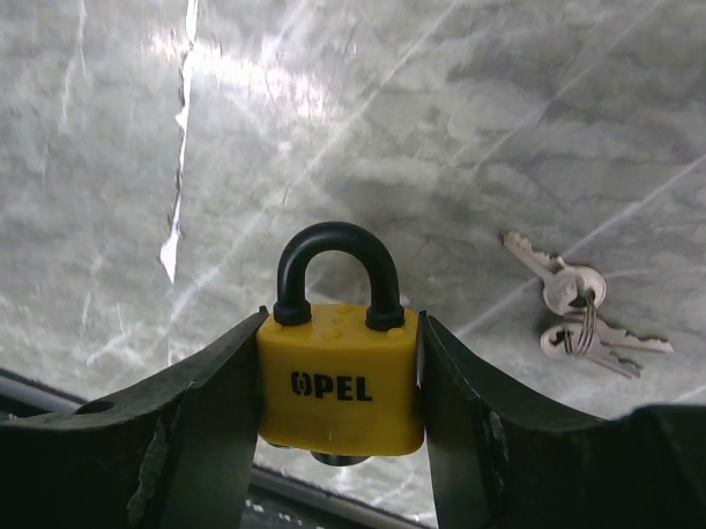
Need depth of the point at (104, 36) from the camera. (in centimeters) It's roughly 13.2 cm from the lens.
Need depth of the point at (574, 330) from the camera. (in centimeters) It's roughly 15.2 cm from the lens.
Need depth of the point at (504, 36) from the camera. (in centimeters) It's roughly 11.2 cm from the lens.
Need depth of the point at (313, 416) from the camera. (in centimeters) It's roughly 12.2 cm from the lens.
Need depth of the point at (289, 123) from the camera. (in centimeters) It's roughly 13.5 cm from the lens.
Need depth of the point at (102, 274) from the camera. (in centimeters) It's roughly 18.6 cm from the lens.
